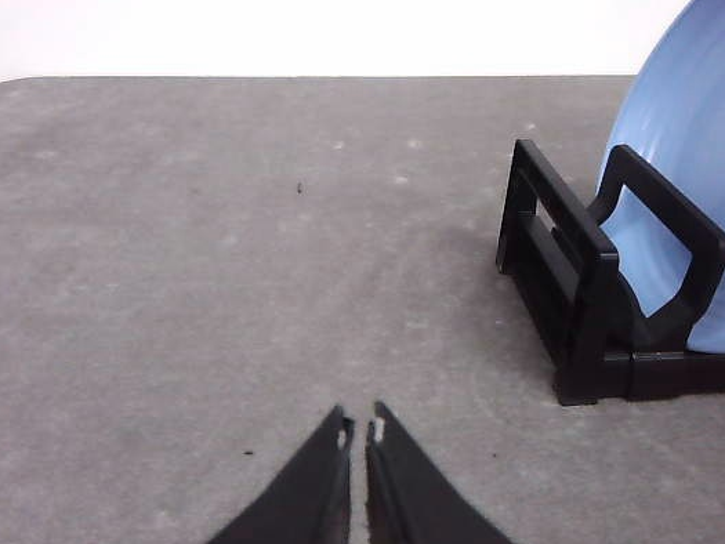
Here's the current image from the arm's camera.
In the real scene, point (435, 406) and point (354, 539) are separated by 7.3 cm, point to point.
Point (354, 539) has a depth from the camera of 23.1 cm.
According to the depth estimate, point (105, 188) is 46.4 cm from the camera.
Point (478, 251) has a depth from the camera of 39.3 cm.
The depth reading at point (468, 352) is 31.3 cm.
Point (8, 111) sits 60.4 cm from the camera.
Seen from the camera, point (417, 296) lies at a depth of 35.4 cm.
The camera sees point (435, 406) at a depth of 28.2 cm.
